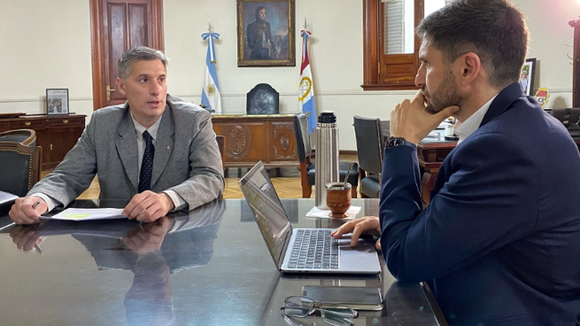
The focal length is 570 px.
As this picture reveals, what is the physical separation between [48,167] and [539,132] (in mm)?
6983

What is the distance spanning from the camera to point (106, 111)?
222 centimetres

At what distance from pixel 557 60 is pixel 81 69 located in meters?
6.09

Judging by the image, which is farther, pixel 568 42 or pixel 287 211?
pixel 568 42

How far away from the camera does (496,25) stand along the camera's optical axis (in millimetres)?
1120

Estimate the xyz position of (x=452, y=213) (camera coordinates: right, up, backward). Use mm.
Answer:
(292, -92, -1026)

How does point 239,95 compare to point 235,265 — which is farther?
point 239,95

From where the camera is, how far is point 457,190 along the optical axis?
3.40ft

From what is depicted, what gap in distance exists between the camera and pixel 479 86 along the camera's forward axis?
1.16 m

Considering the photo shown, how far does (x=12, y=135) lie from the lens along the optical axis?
2.30 m

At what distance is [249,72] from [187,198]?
6.67m

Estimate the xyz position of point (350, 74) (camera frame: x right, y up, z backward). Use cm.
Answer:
(86, 126, -816)

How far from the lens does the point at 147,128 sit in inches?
86.0

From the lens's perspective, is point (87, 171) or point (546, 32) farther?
point (546, 32)

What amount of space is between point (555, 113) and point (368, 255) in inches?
121

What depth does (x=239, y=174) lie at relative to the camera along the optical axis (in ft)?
23.9

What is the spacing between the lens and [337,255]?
124cm

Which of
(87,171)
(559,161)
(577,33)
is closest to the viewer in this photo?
(559,161)

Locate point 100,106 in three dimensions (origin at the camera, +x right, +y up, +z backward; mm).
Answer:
(-2713, 805, -8156)

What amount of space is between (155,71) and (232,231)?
102 cm

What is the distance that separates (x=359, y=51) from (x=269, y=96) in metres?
1.53

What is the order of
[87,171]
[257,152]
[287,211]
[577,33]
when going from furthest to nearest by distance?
[257,152], [577,33], [87,171], [287,211]

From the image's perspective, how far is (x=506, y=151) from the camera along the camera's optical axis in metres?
1.00
